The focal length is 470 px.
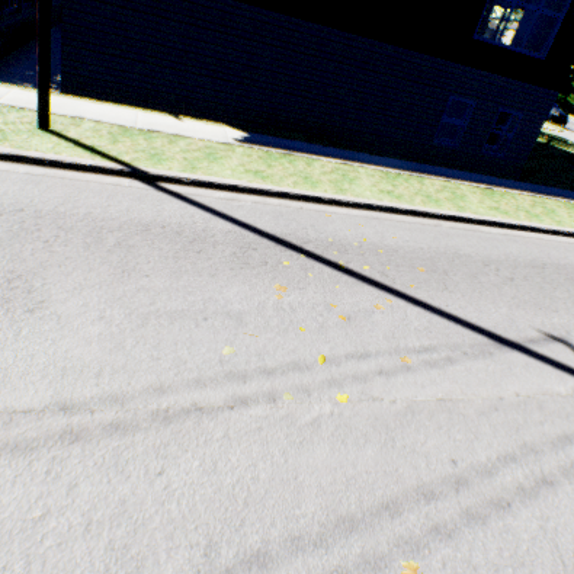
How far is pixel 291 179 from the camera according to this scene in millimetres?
8194

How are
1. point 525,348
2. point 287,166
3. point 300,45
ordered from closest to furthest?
point 525,348, point 287,166, point 300,45

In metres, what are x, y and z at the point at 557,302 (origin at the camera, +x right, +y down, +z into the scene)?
(4.02, 0.22, 6.77)

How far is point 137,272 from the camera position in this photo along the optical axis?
4.96m

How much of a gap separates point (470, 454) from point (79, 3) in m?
12.4

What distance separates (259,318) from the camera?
188 inches

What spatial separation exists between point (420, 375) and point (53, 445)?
3.16m

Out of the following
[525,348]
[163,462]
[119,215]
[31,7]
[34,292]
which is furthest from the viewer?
[31,7]

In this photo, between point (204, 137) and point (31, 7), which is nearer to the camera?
point (204, 137)

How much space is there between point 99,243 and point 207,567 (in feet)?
11.8

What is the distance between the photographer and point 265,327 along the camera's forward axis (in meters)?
4.68

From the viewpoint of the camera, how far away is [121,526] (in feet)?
9.41

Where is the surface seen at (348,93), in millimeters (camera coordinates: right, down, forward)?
(1845, -5824, 13371)

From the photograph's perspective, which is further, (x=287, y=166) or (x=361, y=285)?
(x=287, y=166)

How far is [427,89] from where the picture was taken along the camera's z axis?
45.4 ft

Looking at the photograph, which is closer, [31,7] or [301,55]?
[301,55]

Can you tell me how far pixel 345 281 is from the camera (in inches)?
229

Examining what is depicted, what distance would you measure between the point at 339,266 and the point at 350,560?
3673 millimetres

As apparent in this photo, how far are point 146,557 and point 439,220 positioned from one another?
745 cm

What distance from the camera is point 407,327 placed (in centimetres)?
528

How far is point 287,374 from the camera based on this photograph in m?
4.21

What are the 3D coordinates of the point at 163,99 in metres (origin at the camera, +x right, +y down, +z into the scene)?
(-3.35, -5.14, 12.39)

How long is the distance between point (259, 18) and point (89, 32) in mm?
4249
